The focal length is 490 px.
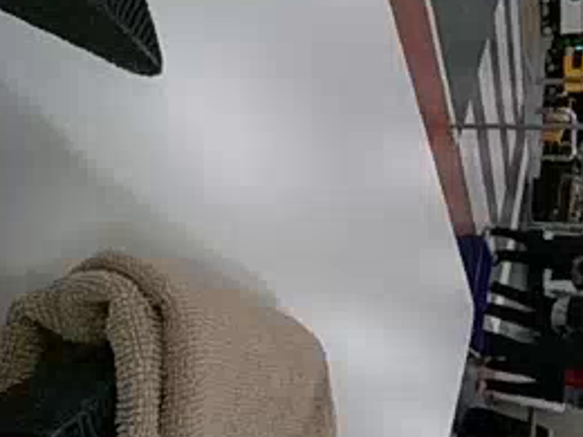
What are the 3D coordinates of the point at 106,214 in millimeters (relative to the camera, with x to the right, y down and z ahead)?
(-77, -2, 217)

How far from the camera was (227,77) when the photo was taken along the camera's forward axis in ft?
0.886

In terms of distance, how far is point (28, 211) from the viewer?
19.0cm

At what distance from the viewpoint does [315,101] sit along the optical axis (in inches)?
13.62

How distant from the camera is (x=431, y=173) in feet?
1.902

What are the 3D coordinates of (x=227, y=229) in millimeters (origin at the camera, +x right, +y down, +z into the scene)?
(-35, 6, 282)

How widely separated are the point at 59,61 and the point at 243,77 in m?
0.108

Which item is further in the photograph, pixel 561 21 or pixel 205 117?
pixel 561 21

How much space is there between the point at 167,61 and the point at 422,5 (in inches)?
120.81

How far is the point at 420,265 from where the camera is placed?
0.574 meters

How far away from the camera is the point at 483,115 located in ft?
13.866

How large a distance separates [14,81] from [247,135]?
12.9 cm

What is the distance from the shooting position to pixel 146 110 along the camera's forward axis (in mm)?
228

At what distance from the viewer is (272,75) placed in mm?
302

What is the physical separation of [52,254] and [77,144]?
1.72 inches

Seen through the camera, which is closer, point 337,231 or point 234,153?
point 234,153

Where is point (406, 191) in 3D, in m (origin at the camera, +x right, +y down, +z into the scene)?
(0.126, -0.029, 0.516)

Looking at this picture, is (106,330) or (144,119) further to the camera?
(144,119)

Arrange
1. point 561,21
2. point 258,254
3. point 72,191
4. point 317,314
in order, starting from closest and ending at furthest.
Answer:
1. point 72,191
2. point 258,254
3. point 317,314
4. point 561,21

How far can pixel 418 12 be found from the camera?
2838mm

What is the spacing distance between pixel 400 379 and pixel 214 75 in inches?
16.49

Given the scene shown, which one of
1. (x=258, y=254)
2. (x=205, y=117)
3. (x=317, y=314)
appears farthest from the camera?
(x=317, y=314)

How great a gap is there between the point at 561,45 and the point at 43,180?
27.344ft
